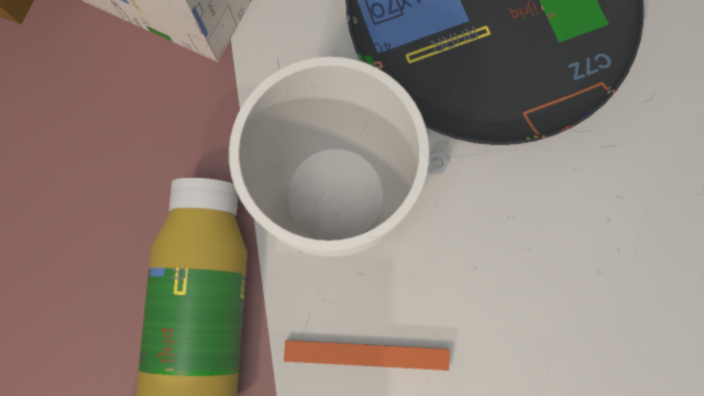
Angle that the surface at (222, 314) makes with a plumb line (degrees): 42
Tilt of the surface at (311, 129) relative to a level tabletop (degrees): 81
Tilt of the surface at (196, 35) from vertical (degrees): 0
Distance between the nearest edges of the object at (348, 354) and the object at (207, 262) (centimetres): 2
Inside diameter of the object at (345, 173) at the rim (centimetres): 6
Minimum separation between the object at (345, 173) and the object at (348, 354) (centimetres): 4
